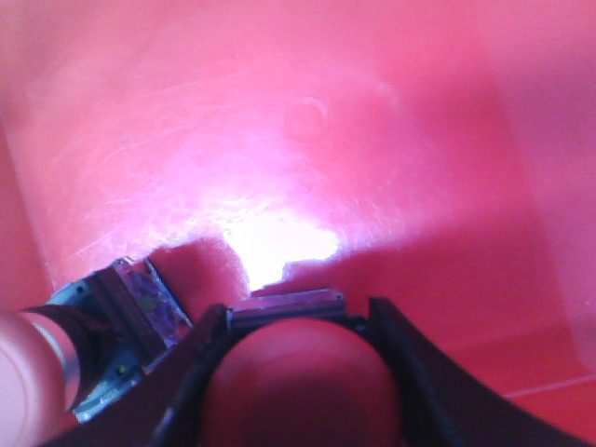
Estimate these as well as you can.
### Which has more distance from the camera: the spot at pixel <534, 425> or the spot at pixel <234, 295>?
spot at pixel <234, 295>

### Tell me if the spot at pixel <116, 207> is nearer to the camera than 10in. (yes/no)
Yes

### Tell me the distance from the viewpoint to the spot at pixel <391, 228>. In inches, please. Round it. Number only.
6

